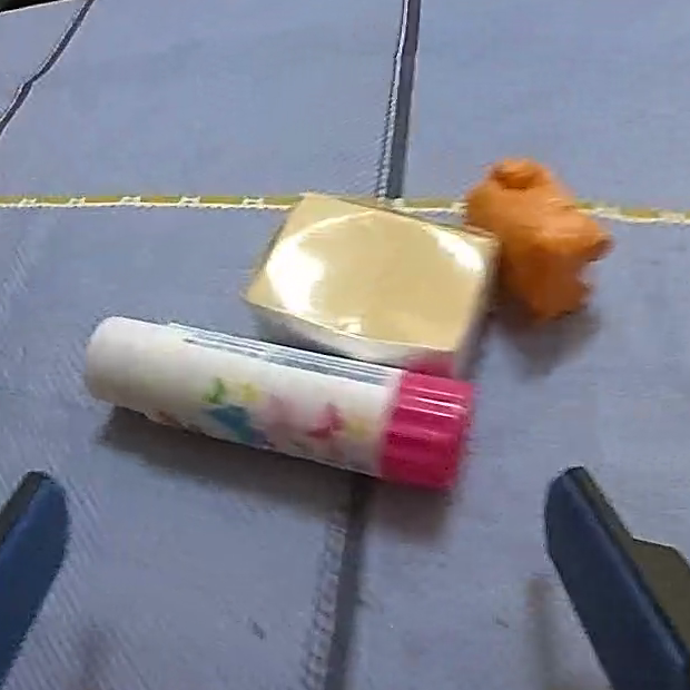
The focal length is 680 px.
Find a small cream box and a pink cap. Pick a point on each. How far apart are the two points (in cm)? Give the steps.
Small cream box: pixel (373, 284), depth ≈ 15.2 cm
Pink cap: pixel (426, 432), depth ≈ 12.7 cm
Difference in the image plane ≈ 2.9 cm
Depth difference = 15.2 - 12.7 = 2.5 cm
Straight-line distance = sqrt(difference in the image plane^2 + depth difference^2) = sqrt(2.9^2 + 2.5^2) = 3.8 cm
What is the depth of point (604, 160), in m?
0.192
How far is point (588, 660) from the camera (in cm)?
11.1
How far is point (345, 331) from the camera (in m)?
0.146
